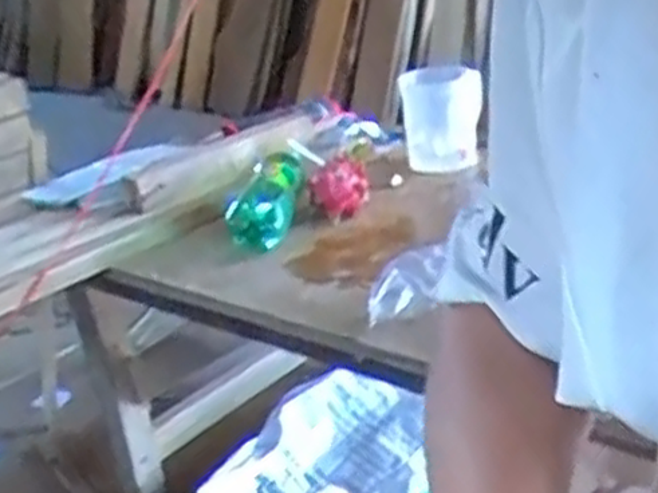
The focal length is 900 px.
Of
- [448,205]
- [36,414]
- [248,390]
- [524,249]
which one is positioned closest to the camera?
[524,249]

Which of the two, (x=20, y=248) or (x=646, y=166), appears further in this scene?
(x=20, y=248)

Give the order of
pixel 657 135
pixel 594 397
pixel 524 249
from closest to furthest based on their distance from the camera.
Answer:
pixel 657 135, pixel 594 397, pixel 524 249

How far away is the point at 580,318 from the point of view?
0.272 m

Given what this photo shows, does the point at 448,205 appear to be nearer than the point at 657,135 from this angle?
No

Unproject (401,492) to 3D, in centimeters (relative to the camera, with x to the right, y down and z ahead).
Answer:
(12.9, 43.8, 160.5)

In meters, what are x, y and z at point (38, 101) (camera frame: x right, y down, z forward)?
(-0.768, -0.385, 2.427)

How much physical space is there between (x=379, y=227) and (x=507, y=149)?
1.063m

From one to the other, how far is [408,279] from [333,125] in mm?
692

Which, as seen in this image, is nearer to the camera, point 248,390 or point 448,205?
point 448,205

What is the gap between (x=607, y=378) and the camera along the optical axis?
27.9 centimetres

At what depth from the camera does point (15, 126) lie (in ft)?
8.676

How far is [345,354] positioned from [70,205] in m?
0.585

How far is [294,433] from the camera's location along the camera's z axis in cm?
173.2

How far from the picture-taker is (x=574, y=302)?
27.1 cm

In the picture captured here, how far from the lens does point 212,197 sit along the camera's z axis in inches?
58.00

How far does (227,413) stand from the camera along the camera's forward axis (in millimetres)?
1837

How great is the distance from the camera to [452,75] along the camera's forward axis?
5.168 feet

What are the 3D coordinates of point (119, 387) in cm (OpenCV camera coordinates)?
(-35.8, 24.2, 156.4)

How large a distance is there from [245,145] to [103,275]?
13.35 inches

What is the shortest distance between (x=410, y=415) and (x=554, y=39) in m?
1.537

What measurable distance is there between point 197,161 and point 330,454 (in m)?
0.609

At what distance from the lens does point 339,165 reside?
4.691ft
